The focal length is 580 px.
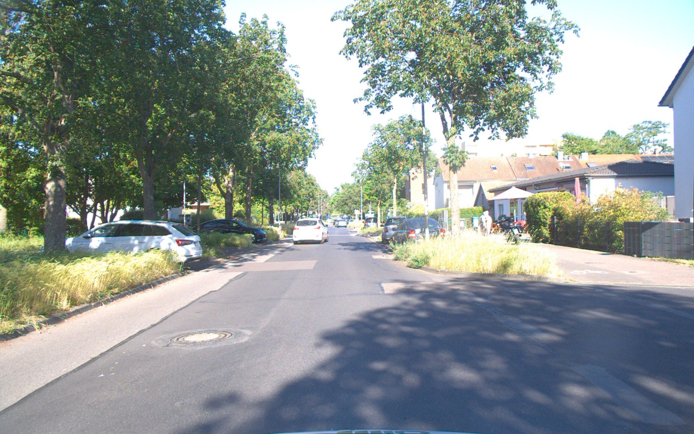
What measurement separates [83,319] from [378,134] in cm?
3280

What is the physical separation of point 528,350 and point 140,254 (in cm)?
1106

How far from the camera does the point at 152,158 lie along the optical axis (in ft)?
79.8

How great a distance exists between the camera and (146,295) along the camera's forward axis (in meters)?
12.3

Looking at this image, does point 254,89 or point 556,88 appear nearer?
point 556,88

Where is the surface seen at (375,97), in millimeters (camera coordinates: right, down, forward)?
(709, -3462, 18239)

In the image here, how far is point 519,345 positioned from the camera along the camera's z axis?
6693mm

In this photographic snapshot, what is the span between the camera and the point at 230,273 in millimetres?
16409

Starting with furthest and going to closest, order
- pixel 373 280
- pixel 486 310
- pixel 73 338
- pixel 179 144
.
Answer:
pixel 179 144 > pixel 373 280 > pixel 486 310 > pixel 73 338

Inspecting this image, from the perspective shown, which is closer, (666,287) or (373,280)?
(666,287)

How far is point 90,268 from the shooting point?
11.1 m

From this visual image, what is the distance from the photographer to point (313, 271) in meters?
16.3

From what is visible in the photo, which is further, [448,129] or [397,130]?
[397,130]

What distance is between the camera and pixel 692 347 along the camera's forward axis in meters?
6.44

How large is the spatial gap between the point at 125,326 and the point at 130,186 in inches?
1310

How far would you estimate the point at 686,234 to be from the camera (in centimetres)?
1689

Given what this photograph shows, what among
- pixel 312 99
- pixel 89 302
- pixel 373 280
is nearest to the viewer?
pixel 89 302

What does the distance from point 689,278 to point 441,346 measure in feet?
30.2

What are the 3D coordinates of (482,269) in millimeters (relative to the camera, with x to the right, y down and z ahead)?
(3342, 1364, 14993)

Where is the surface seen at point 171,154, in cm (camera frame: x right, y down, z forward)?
(-730, -226, 2359)

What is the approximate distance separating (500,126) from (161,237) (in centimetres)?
1124

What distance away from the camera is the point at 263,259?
22.1 meters

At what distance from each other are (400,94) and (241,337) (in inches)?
553
